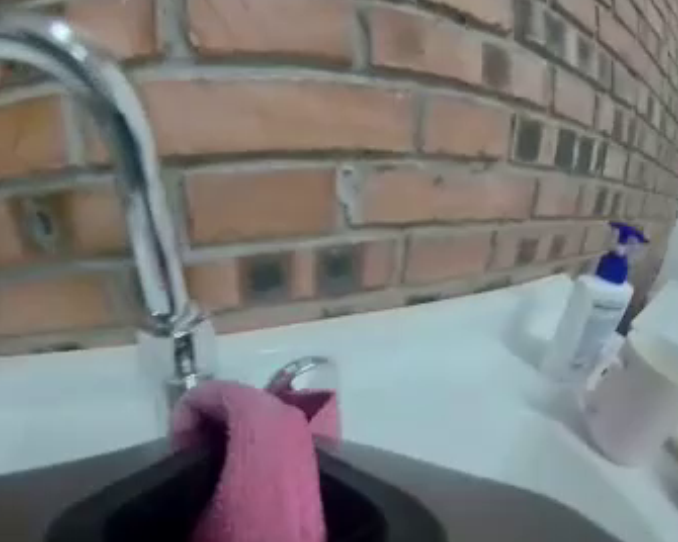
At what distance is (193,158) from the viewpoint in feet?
0.570

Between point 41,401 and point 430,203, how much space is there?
360mm

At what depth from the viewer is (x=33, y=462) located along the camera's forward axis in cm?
11.9

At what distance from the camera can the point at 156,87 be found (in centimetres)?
14.6

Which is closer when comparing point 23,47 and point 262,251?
point 23,47

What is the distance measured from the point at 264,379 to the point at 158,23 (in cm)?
25.5

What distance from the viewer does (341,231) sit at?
24.5cm

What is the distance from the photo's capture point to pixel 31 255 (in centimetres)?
14.2

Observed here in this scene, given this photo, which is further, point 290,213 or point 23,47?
point 290,213

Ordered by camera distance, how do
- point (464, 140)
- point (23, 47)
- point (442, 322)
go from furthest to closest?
point (442, 322) > point (464, 140) > point (23, 47)

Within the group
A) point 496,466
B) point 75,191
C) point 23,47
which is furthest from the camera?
point 496,466

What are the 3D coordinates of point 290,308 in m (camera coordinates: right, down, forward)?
(-0.040, 0.031, 0.253)

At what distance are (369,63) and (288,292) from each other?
18.3 cm

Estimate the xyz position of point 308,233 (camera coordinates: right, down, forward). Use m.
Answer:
(-0.023, -0.029, 0.233)

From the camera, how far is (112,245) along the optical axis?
169mm

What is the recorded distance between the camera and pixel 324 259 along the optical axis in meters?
0.249

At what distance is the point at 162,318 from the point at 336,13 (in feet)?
0.728

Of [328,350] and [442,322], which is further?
[442,322]

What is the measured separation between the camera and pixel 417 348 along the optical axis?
28.8 cm

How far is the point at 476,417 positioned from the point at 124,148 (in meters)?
0.307

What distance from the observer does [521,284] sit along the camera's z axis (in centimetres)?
39.5

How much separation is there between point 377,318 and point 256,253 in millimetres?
136

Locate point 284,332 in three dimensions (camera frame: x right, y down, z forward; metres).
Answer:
(-0.046, 0.053, 0.256)
